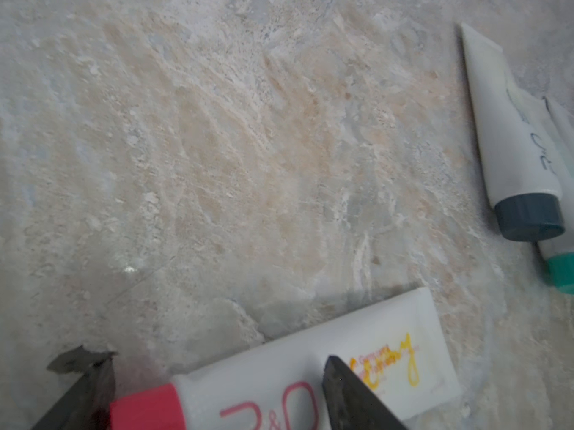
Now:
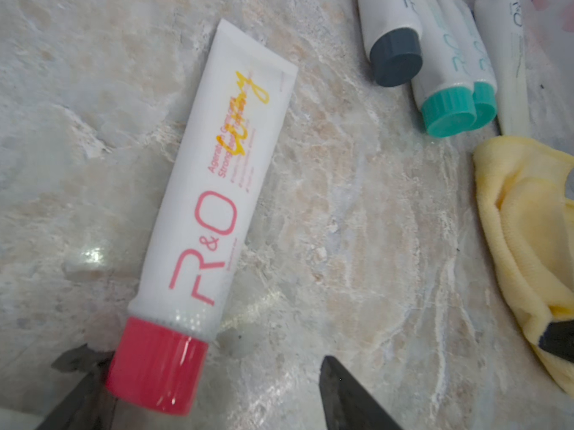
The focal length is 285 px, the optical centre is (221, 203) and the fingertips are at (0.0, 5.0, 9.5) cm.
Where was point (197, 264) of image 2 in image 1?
out of view
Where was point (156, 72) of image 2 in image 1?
[304, 251]
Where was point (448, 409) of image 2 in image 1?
out of view
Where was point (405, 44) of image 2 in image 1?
[546, 212]
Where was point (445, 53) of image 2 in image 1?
out of view
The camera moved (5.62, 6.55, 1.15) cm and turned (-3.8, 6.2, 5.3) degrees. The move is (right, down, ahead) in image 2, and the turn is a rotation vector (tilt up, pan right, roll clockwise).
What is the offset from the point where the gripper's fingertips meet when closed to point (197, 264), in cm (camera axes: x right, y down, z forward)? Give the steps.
Match in image 1: out of view, so can't triangulate
Depth ≈ 10.1 cm
Right of the camera ≈ -0.9 cm
Down from the camera ≈ 2.0 cm
Offset = (right, down, depth) - fingertips = (-0.9, 2.0, 10.1) - (0.0, 5.0, 9.5) = (-0.9, -3.0, 0.6) cm
If I closed now, would that point be between the fingertips? no
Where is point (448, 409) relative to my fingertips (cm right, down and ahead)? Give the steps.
Match in image 1: out of view, so can't triangulate
Depth ≈ 15.4 cm
Right of the camera ≈ 12.3 cm
Down from the camera ≈ 10.5 cm
Offset = (right, down, depth) - fingertips = (12.3, 10.5, 15.4) - (0.0, 5.0, 9.5) = (12.3, 5.5, 5.9) cm
If I closed now, would that point be between the fingertips? no
